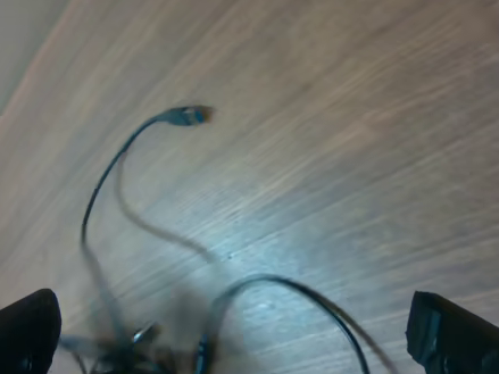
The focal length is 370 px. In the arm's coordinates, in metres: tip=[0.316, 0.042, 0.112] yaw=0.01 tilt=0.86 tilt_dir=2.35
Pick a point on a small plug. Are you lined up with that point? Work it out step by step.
Small plug: at (181, 116)
Going straight down, the gripper lands at: (390, 270)
Offset right in the image: about -0.164 m
Offset up in the image: about 0.114 m
Image right, in the arm's axes = (cos(yaw), sin(yaw)) = (cos(0.01), sin(0.01)) = (1.000, 0.010)
Image up, in the arm's axes = (-sin(yaw), cos(yaw)) = (-0.010, 1.000)
Move = offset right * image right + offset up * image up = -0.164 * (1.000, 0.010) + 0.114 * (-0.010, 1.000) = (-0.165, 0.112) m
New position = tip + move = (0.316, 0.042) + (-0.165, 0.112) = (0.151, 0.154) m
Length of the move = sqrt((-0.165)^2 + 0.112^2) = 0.199 m
Lined up (within 0.02 m)? 0.199 >= 0.02, so no
